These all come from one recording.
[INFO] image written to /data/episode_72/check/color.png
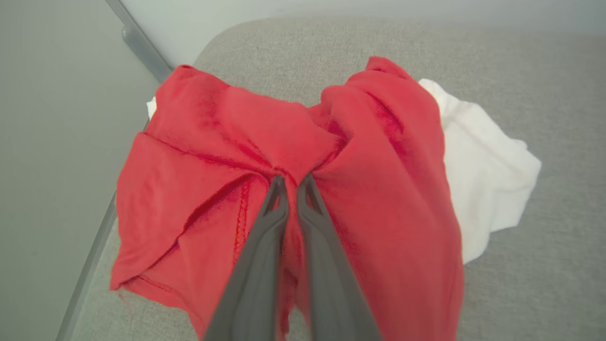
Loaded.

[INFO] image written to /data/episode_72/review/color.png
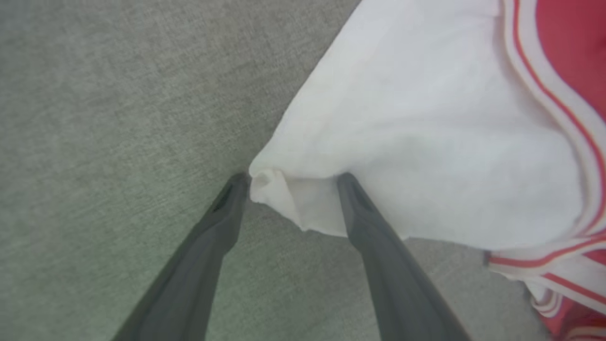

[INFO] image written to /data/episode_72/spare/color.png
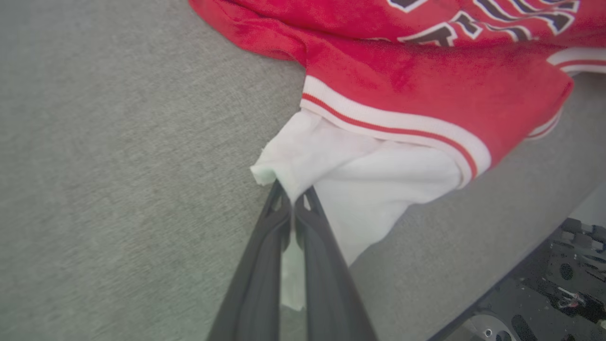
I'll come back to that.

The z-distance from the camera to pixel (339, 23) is 13.2 centimeters.
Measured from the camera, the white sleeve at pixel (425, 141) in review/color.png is 10.1 centimeters away.
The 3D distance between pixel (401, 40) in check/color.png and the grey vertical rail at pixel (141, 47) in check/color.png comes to 58.7 centimeters.
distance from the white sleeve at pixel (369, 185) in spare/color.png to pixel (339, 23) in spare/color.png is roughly 9.3 centimeters
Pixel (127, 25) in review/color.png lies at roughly 8.2 centimeters from the camera.
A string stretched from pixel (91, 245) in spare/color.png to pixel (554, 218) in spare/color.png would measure 28.9 centimeters.
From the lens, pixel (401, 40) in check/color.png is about 24.4 centimeters away.
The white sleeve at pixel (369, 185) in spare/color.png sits 12.4 centimeters from the camera.
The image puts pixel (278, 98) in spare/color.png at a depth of 14.2 centimeters.
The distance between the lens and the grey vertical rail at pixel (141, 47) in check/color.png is 54.2 centimeters.
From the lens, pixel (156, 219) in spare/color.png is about 12.6 centimeters away.
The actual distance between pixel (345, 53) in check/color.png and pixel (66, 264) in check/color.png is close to 63.3 centimeters.
